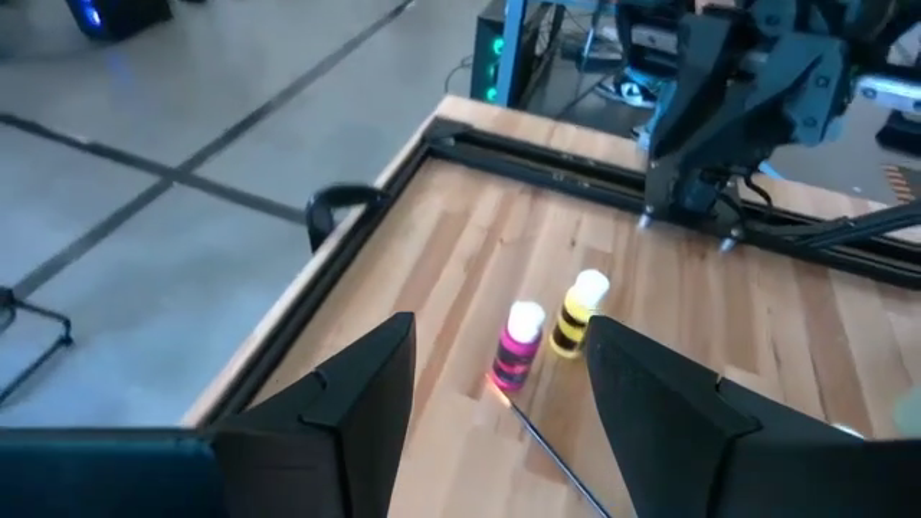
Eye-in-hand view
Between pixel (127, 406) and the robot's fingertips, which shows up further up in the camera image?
The robot's fingertips
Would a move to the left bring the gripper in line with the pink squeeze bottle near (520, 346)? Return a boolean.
False
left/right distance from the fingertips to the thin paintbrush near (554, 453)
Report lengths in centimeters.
6.6 centimeters right
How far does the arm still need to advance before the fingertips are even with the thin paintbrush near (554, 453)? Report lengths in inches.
8.5 inches
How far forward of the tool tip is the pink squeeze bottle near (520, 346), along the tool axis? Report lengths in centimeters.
23.6 centimeters
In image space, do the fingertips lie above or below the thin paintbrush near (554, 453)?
Above
